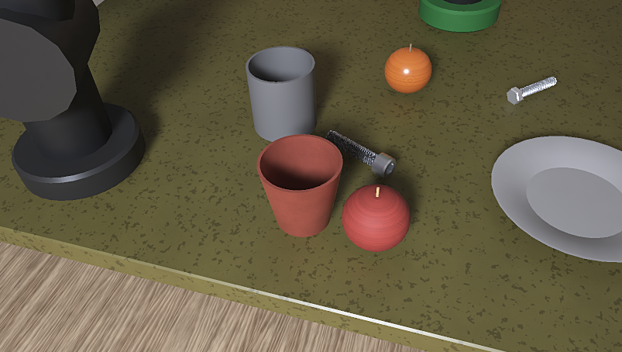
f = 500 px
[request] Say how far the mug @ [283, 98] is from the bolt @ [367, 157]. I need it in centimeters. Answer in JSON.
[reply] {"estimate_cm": 11}
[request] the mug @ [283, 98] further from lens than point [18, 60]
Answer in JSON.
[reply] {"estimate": true}
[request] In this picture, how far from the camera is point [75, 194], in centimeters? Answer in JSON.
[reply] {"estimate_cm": 54}
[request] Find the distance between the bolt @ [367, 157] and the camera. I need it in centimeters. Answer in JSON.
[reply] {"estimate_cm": 56}
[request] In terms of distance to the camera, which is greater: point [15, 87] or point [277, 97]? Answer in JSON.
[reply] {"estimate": "point [277, 97]"}
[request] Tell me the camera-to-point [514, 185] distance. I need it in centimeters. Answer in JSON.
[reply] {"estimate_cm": 53}
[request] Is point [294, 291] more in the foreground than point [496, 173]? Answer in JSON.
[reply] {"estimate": true}
